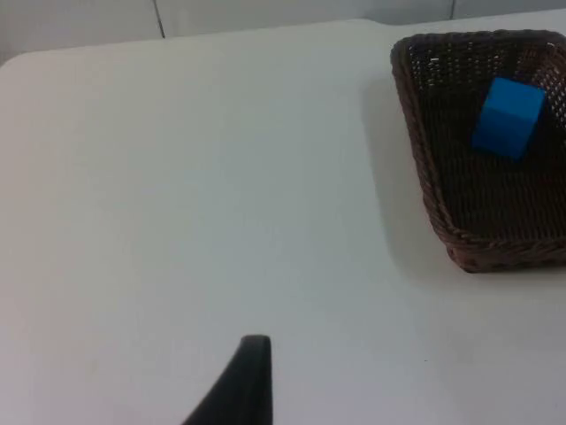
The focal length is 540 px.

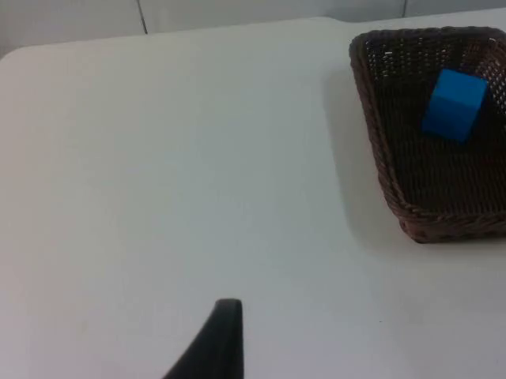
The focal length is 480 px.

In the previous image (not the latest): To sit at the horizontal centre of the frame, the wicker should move left.
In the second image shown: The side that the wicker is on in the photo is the right.
